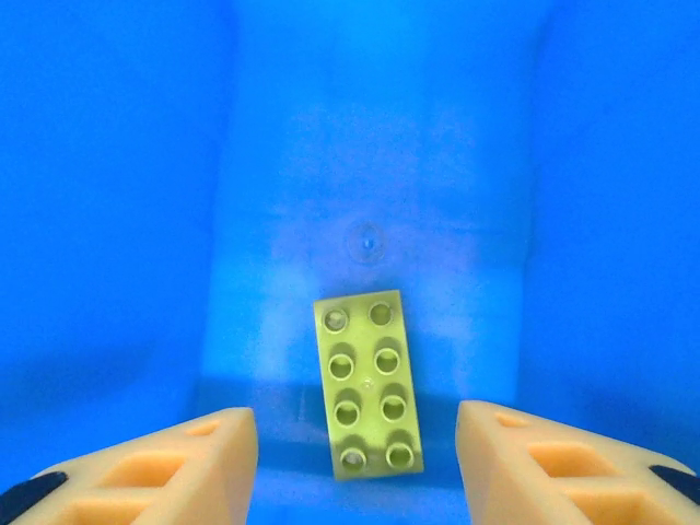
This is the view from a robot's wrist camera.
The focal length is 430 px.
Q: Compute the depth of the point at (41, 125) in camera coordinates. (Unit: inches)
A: about 3.4 in
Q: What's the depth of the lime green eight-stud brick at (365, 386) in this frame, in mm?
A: about 147 mm
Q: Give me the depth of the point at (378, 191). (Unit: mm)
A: about 173 mm
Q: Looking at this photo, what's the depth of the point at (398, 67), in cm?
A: about 17.6 cm
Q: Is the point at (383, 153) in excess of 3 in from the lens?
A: yes
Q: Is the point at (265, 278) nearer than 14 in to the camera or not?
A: yes
